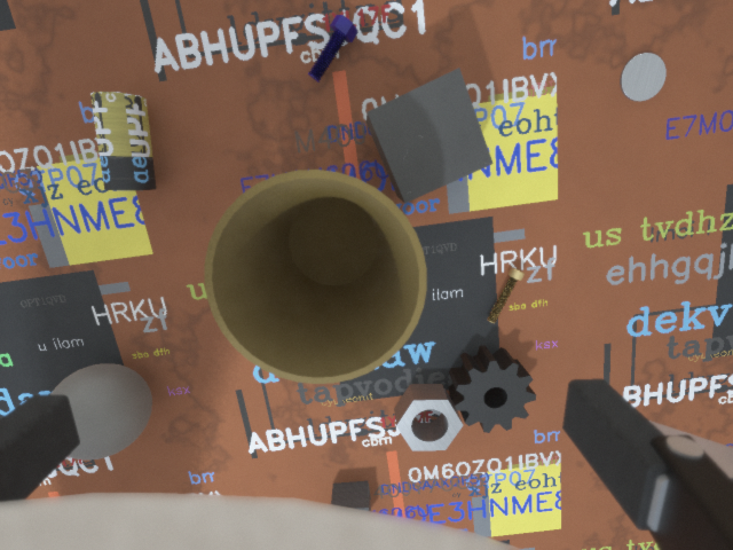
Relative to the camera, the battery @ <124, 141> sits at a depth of 8.3 in.
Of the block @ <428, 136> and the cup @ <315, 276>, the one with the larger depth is the cup.
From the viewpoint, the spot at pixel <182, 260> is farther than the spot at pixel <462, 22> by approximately 1.3 in.
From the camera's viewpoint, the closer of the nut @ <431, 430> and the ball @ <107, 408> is the ball.
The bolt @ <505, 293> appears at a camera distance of 10.0 in.
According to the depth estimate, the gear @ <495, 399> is 10.5 in from the camera.
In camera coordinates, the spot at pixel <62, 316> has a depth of 10.3 in.
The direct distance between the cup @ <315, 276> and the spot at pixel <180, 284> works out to 3.5 in.
